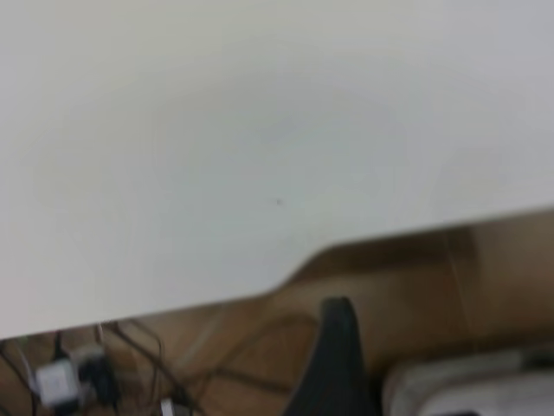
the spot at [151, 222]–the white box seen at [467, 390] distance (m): 0.65
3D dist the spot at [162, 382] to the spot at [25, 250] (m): 0.88
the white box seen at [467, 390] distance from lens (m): 0.82
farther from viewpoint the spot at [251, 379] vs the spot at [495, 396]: spot at [251, 379]
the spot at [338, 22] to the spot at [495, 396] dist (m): 0.65
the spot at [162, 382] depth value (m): 1.16
